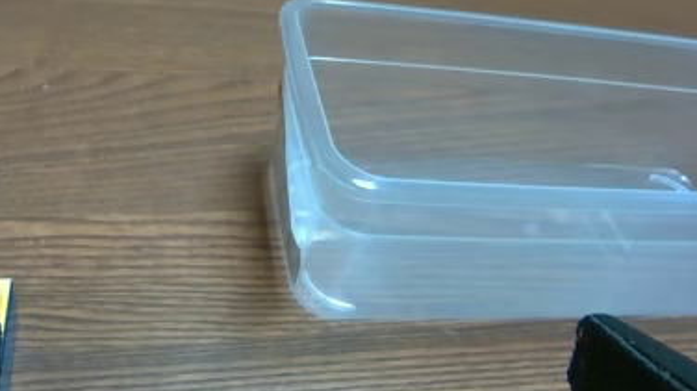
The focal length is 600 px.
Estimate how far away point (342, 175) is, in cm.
21.0
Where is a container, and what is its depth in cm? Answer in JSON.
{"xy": [534, 169], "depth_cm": 39.1}
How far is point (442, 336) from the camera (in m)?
0.280
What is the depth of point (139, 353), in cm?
24.7
